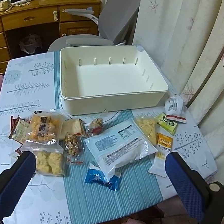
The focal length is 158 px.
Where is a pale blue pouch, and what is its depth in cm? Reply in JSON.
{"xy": [120, 148], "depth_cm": 39.7}
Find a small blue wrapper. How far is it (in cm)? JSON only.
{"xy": [103, 177], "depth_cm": 36.6}
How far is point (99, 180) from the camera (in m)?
0.37
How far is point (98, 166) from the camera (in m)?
0.39
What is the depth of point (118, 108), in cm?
48.4
